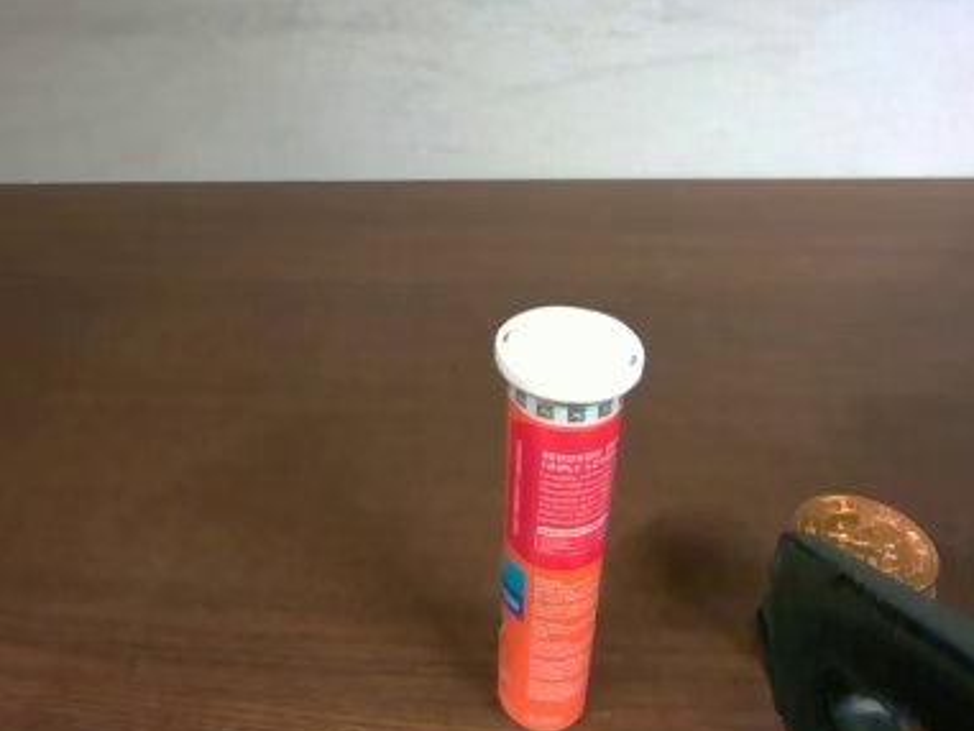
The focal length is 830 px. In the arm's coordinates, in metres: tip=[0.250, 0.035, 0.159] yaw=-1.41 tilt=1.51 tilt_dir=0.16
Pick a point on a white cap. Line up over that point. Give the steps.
White cap: pixel (566, 351)
Going straight down, the gripper lands: below the image
Gap right in the image ≈ 0.043 m
Gap up in the image ≈ 0.090 m
Image right, in the arm's axes = (cos(yaw), sin(yaw)) = (cos(-1.41), sin(-1.41)) = (0.160, -0.987)
Image up, in the arm's axes = (-sin(yaw), cos(yaw)) = (0.987, 0.160)
Move = gap right × image right + gap up × image up = 0.043 × (0.160, -0.987) + 0.090 × (0.987, 0.160) = (0.096, -0.028) m
Goal = tip + move = (0.250, 0.035) + (0.096, -0.028) = (0.346, 0.007) m
Length of the move = √(0.096² + (-0.028)²) = 0.100 m
Lined up already (within 0.02 m)? 0.100 ≥ 0.02, so no
